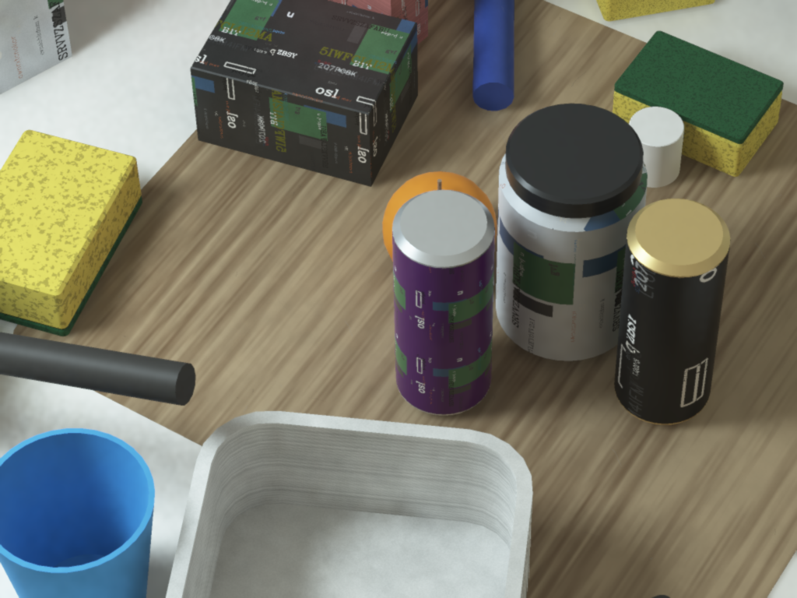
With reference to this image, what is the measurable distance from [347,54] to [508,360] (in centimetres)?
21.1

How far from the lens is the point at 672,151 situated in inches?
57.85

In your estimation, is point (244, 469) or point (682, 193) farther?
point (682, 193)

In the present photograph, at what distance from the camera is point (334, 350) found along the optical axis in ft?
4.644

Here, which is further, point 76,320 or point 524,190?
point 76,320

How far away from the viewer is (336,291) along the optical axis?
1443 millimetres

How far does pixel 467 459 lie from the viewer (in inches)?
50.90

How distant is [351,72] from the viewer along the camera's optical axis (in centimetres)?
146.7

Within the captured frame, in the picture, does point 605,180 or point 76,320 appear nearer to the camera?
point 605,180

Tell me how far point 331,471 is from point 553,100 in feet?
1.091

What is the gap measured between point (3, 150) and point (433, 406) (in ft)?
1.082

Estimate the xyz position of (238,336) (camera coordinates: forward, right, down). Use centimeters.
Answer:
(142.3, -9.0, 2.1)

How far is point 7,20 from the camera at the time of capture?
1511mm

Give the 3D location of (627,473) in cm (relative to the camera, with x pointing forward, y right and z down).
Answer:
(135.9, 12.4, 9.4)

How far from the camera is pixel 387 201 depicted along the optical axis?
4.878 ft

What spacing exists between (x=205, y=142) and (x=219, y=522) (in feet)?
0.961

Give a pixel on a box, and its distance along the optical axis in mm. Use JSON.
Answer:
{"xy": [307, 84], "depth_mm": 1461}

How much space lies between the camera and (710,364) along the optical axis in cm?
135.2
